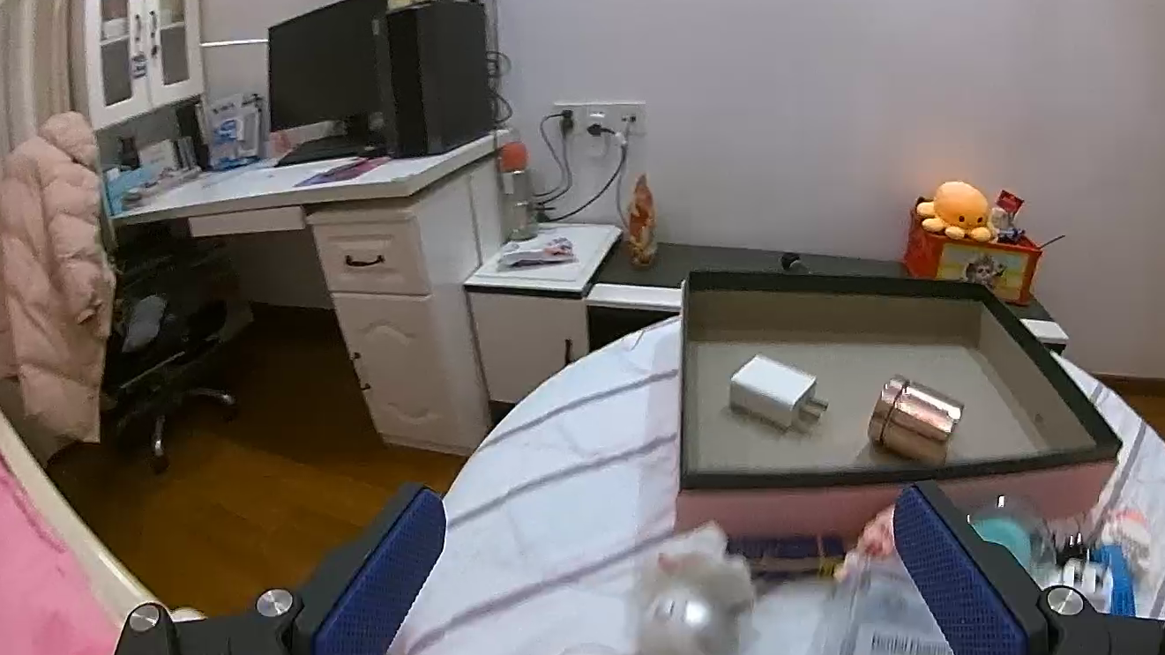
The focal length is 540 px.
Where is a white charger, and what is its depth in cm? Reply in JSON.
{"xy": [767, 387], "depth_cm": 36.0}
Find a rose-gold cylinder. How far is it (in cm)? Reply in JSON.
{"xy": [914, 419], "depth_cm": 31.1}
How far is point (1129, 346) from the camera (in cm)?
140.6
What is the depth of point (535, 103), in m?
1.37
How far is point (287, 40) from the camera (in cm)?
117.3
